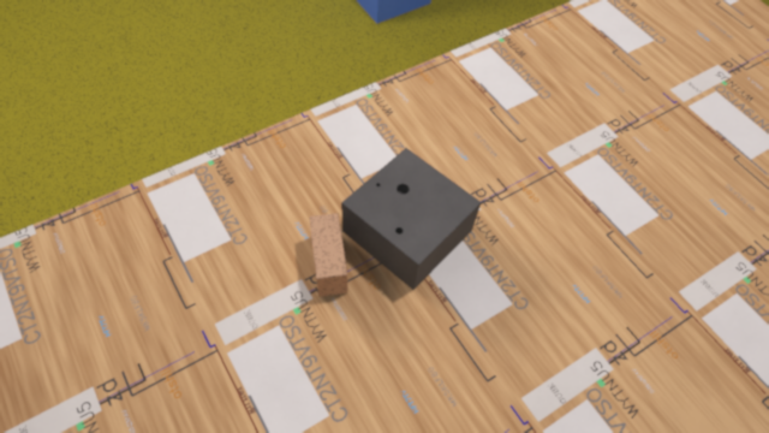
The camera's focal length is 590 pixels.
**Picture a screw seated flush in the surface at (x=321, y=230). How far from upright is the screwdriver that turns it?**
approximately 0 degrees

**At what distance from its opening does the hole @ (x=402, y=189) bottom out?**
approximately 1.0 cm

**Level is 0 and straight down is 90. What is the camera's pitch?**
approximately 57 degrees

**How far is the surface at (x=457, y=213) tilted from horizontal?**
approximately 1 degree

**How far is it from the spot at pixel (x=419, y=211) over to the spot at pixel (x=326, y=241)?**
approximately 8.7 cm

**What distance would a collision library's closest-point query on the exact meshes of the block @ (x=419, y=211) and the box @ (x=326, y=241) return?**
approximately 0.4 cm

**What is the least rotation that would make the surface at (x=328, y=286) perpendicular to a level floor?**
approximately 0 degrees

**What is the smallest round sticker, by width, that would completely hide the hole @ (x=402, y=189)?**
approximately 1.2 cm

